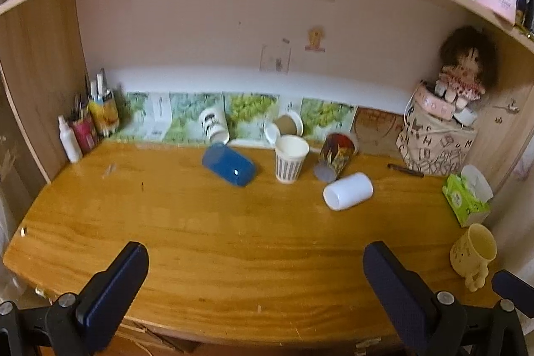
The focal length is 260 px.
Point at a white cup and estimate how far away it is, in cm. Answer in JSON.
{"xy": [292, 150], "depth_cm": 52.1}
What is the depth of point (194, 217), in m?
0.473
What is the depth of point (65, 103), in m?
0.529
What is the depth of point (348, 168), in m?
0.597
